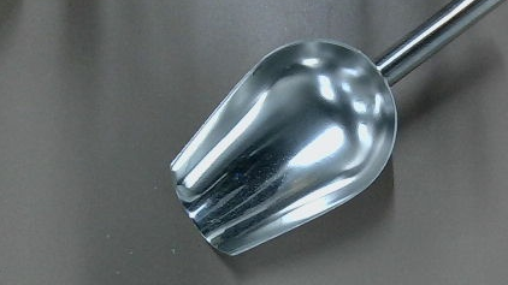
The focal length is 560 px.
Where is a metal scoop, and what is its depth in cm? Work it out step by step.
Location: (295, 150)
Edge pixels: (324, 41), (388, 160)
Apparent size = √((388 - 324)² + (160 - 41)²) = 135 px
True size ≈ 7.7 cm
Depth = focal length · true size / apparent size = 560 · 7.7 / 135 = 31.9 cm
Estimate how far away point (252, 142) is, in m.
0.333
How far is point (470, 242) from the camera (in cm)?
35.0
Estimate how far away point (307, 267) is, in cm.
35.2
